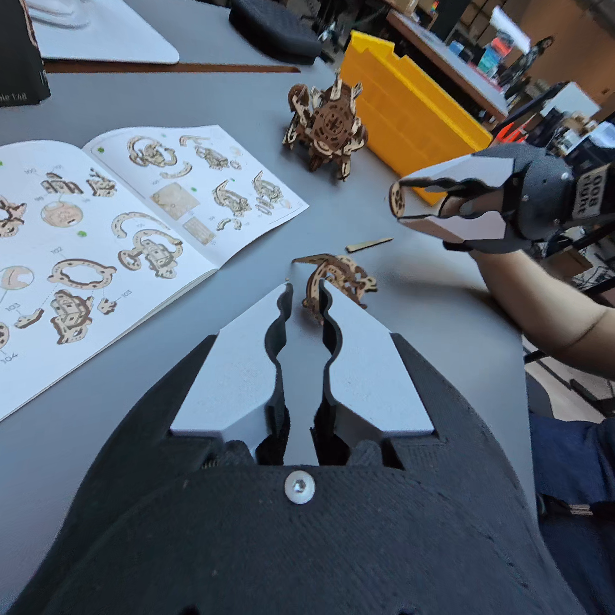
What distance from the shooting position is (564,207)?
0.24 meters

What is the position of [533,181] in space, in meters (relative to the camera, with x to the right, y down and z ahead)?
(0.205, -0.114, 0.234)

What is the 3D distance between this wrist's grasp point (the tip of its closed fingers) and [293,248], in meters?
0.12

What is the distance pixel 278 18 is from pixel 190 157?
1.556ft

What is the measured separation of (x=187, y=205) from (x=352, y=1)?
4.18 meters

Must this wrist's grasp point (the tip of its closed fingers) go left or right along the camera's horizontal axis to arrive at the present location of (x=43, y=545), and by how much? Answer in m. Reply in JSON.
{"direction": "left", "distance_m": 0.106}

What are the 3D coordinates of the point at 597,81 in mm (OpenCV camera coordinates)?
(5228, -4072, 4656)

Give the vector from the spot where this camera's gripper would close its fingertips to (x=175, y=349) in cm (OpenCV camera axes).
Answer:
(-8.3, 4.1, 1.0)

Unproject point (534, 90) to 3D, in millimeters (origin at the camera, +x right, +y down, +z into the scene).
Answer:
(4001, -3826, 4543)

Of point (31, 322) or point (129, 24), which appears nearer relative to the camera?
point (31, 322)

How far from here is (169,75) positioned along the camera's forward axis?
1.020 ft

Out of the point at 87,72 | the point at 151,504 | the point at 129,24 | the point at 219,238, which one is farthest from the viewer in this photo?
the point at 129,24

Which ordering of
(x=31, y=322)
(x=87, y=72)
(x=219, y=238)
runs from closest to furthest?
(x=31, y=322), (x=219, y=238), (x=87, y=72)

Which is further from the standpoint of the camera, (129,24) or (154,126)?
(129,24)

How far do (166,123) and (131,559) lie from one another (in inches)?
13.44

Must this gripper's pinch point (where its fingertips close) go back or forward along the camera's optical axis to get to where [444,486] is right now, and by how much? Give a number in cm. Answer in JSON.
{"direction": "back", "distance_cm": 9.9}

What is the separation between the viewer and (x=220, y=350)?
0.09 m

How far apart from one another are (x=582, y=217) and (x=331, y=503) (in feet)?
1.06

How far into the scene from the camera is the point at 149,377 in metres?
0.15

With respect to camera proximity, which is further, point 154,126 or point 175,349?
point 154,126

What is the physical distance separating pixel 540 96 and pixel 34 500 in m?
2.60

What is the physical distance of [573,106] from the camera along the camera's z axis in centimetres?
428.0

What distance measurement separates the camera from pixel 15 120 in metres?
0.19

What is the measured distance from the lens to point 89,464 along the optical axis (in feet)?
0.40

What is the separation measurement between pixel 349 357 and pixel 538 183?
279 millimetres

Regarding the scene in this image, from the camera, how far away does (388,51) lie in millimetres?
514

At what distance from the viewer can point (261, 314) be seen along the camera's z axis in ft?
0.35
